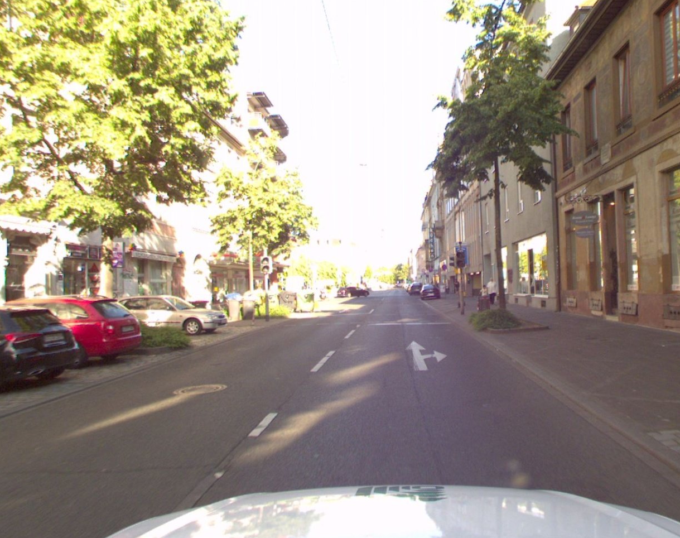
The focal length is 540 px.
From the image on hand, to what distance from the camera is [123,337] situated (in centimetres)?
1226

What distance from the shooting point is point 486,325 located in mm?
15726

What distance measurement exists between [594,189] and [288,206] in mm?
24814

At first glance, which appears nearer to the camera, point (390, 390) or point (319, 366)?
point (390, 390)

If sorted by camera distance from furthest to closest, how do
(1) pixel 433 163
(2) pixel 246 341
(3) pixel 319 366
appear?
1. (1) pixel 433 163
2. (2) pixel 246 341
3. (3) pixel 319 366

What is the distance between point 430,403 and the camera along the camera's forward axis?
681 centimetres

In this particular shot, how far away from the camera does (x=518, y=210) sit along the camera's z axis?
26.9 metres

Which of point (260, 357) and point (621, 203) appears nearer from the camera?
point (260, 357)

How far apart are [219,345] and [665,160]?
12.6 meters

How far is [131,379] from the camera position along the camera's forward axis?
10.2 meters

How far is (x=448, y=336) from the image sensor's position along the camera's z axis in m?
15.2

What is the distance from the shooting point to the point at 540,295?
76.7ft

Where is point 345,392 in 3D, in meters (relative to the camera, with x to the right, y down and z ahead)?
(0.12, 1.71, 7.61)

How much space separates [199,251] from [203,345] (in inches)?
836

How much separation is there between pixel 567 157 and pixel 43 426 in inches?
740

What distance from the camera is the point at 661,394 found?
20.9 feet

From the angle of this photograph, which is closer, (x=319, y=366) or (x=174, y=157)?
(x=319, y=366)

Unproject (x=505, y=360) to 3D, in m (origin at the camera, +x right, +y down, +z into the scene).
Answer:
(3.26, 1.76, 10.19)

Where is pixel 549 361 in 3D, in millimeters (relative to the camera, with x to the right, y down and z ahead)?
(3855, 1659, 9480)

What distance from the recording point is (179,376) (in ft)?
33.1

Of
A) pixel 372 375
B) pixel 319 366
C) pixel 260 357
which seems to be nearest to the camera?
pixel 372 375

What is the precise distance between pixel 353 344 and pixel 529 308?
12799 mm

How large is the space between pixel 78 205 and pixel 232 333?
7.91m
